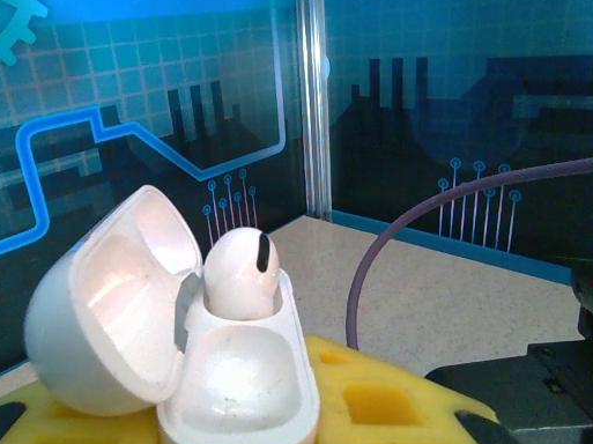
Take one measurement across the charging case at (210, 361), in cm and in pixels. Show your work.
True size ~ 3.7 cm
Opposite edges: (59, 260), (315, 432)
Apparent size = sqrt((315 - 59)**2 + (432 - 260)**2) = 308 px
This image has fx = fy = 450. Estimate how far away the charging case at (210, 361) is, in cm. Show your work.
Depth = focal length * true size / apparent size = 450 * 3.7 / 308 = 5.4 cm
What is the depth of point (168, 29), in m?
0.67
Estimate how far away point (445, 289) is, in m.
0.62
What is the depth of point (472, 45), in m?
0.66
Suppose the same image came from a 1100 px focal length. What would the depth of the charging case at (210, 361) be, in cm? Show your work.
Depth = focal length * true size / apparent size = 1100 * 3.7 / 308 = 13.2 cm
